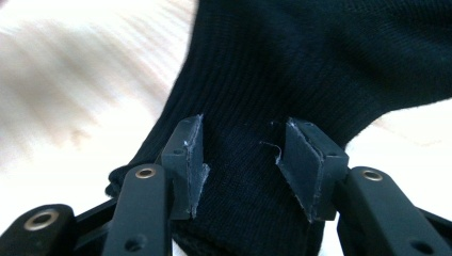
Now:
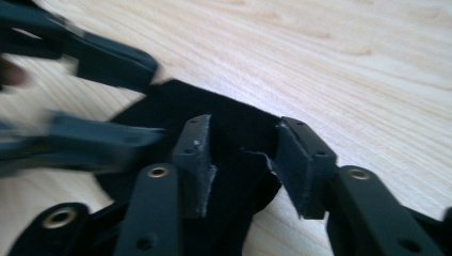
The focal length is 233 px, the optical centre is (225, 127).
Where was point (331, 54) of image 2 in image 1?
hidden
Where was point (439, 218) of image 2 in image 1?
out of view
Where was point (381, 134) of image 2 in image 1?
out of view
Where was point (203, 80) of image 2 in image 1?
hidden
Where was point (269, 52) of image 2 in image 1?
hidden
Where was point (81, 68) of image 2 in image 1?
moved
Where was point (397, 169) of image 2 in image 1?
out of view
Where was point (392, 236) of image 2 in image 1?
on the gripper
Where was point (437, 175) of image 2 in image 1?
out of view
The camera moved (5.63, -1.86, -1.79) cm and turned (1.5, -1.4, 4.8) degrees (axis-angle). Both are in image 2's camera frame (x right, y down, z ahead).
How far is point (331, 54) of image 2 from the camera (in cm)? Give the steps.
Same point in image 1: hidden, so can't triangulate
Depth by eye ≈ 17.6 cm
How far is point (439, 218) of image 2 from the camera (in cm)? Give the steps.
Same point in image 1: out of view, so can't triangulate
Depth by eye ≈ 11.6 cm
